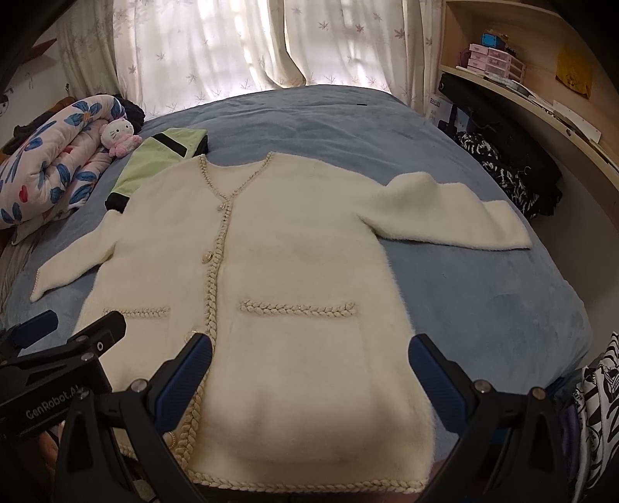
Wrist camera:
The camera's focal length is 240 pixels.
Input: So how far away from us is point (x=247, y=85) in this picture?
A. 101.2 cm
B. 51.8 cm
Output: A
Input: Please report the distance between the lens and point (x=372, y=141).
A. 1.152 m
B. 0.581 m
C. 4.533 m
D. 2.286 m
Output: B
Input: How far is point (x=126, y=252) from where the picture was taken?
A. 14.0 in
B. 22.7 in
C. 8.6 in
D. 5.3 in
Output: A
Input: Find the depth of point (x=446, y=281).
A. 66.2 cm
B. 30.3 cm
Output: B
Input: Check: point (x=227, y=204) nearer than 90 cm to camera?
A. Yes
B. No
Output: A
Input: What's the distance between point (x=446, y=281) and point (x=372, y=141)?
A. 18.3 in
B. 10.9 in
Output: A
